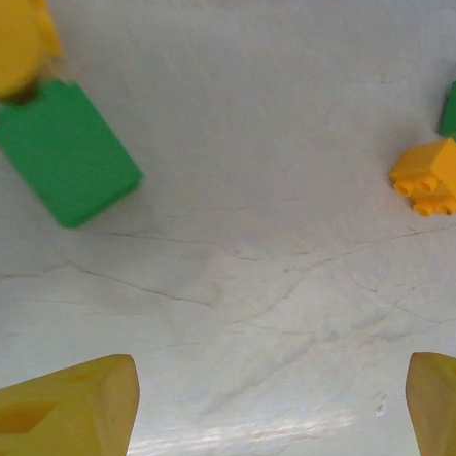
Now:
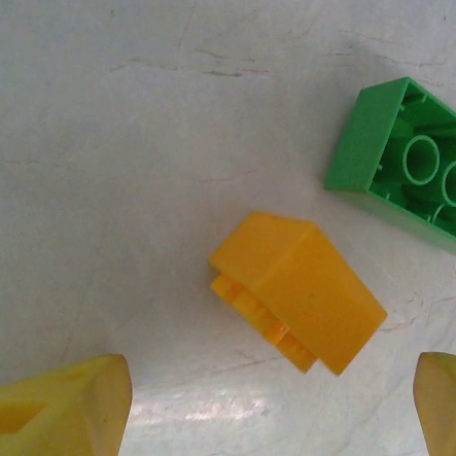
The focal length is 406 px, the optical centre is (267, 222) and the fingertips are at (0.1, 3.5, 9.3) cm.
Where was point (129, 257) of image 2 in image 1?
[354, 174]
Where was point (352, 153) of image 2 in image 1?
out of view
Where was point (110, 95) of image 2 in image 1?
[340, 98]
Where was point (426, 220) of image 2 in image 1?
out of view
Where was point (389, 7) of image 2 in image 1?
out of view
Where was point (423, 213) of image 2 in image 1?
out of view
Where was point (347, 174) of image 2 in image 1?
[455, 122]
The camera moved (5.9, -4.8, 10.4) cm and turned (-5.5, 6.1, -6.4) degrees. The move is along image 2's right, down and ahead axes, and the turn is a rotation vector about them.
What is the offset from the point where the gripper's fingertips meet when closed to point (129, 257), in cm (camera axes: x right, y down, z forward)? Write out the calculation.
In image 1: (354, 174)
Lens distortion: small
Without the rotation = (354, 174) rotated by (5.5, -6.1, 6.4) degrees = (318, 143)
Disparity in x = 318 - 129 = 189 px
Pixels from centre = 318 - 267 = 51 px
Depth = (focal length × move right - pixels from centre × move ahead) / disparity = (406 × 5.9 - 51 × 10.4) / 189 = (2395.4 - 530.4) / 189 = 1865 / 189 = 9.9 cm
Right of the camera = (x - centre x) × depth / focal length = (129 - 267) × 9.9 / 406 = -3.4 cm
Down from the camera = (y - centre y) × depth / focal length = (257 - 222) × 9.9 / 406 = 0.9 cm
From the fingertips = (right, down, depth) - fingertips = (-3.4, 0.9, 9.9) - (0.1, 3.5, 9.3) = (-3.5, -2.6, 0.6) cm
Between the fingers? no
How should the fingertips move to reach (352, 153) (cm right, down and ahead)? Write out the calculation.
In image 1: out of view, so can't triangulate
Depth by eye ≈ 10.9 cm
Right of the camera = (x - centre x) × depth / focal length = (352 - 267) × 10.9 / 406 = 2.3 cm
Down from the camera = (y - centre y) × depth / focal length = (153 - 222) × 10.9 / 406 = -1.9 cm
From the fingertips = (right, down, depth) - fingertips = (2.3, -1.9, 10.9) - (0.1, 3.5, 9.3) = (2.2, -5.4, 1.6) cm
Between the fingers? no
